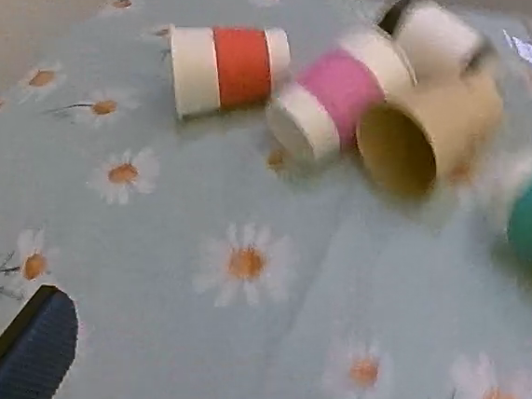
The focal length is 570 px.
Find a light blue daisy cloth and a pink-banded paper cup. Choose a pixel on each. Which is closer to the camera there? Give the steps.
Light blue daisy cloth: at (306, 385), depth ≈ 27.8 cm
Pink-banded paper cup: at (311, 116), depth ≈ 37.5 cm
Compare the depths: 27.8 < 37.5
Closer to the camera: light blue daisy cloth
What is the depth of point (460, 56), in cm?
40.8
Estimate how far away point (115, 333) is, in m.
0.312
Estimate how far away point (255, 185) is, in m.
0.398
